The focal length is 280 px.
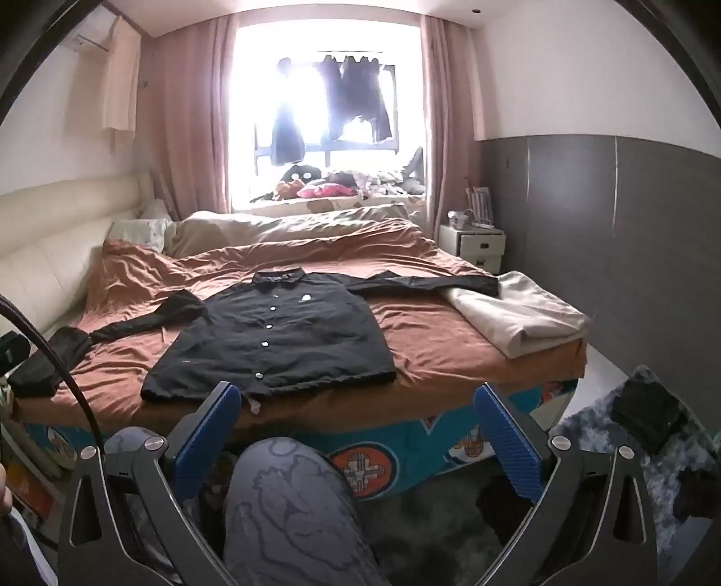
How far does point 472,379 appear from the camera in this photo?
19.23 inches

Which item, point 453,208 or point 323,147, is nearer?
point 453,208

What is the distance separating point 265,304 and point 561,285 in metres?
1.591

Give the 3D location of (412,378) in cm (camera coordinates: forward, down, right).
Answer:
(49.0, 13.2, 9.5)

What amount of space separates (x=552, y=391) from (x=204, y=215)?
1.843 m

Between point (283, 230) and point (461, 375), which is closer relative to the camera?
point (461, 375)

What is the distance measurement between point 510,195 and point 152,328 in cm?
215.1

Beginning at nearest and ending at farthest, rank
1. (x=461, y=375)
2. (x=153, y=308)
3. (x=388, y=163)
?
(x=461, y=375) → (x=153, y=308) → (x=388, y=163)

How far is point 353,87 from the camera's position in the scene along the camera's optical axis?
1.874 meters

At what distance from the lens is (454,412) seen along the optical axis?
0.505m

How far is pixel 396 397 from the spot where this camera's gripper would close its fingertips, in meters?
0.371

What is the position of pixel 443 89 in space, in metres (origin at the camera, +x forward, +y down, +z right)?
(1.583, -1.610, 0.632)

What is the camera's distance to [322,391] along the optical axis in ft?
1.487

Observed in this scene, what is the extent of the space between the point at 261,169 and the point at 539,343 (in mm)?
2884

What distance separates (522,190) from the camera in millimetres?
1555

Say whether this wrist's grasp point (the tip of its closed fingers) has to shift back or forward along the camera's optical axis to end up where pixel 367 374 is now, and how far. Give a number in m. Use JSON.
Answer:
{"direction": "forward", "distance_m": 0.337}

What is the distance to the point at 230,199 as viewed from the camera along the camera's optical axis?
6.074 feet

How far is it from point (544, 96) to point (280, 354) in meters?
1.961

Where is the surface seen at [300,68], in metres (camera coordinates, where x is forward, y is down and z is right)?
(1.797, -2.091, -0.515)

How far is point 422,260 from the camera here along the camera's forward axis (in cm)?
113.4

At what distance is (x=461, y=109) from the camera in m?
1.693

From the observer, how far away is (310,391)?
449 millimetres

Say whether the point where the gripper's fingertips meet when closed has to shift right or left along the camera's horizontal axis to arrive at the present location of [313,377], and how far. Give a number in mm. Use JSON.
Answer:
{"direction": "left", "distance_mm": 78}

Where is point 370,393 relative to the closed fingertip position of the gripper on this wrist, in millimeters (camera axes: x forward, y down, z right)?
(339, 115, 19)

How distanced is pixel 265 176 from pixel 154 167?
3.960 feet

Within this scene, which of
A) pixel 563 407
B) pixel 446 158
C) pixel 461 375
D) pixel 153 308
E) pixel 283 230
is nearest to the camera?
pixel 461 375

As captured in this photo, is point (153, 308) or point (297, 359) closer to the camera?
point (297, 359)
